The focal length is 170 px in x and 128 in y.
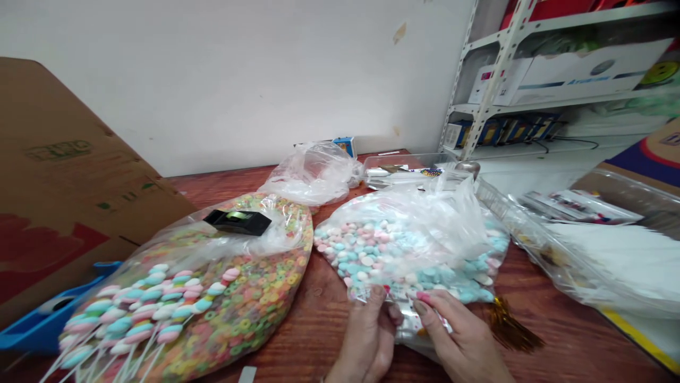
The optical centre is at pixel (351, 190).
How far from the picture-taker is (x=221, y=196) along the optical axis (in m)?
0.85

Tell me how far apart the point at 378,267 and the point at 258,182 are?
2.849ft

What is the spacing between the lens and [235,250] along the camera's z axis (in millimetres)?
390

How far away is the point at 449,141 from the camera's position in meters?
1.05

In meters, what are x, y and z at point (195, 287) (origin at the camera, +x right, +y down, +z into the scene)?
(-0.328, 0.271, 0.352)

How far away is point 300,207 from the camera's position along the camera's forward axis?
52.9 centimetres

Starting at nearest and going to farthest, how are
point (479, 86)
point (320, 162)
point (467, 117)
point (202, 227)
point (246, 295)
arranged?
1. point (246, 295)
2. point (202, 227)
3. point (320, 162)
4. point (479, 86)
5. point (467, 117)

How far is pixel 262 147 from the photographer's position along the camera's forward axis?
1.10 m

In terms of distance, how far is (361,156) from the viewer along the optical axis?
3.755 ft

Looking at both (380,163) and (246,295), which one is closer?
(246,295)

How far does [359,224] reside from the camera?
49.4 centimetres

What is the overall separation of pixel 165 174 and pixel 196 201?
1.995 feet

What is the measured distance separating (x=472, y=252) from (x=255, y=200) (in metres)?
0.62

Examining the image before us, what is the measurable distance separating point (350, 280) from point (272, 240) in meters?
0.22

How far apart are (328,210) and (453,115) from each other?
102.6cm

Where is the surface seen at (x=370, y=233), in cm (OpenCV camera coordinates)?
(5.3, 14.7, 43.7)

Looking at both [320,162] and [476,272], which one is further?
[320,162]

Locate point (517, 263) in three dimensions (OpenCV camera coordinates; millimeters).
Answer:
(394, 227, 393)

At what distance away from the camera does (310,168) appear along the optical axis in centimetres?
70.0

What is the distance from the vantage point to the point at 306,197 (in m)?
0.49

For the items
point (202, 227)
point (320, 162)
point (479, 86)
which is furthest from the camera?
point (479, 86)

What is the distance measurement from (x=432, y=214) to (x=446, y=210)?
34 mm

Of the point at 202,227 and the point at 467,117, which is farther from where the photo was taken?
the point at 467,117
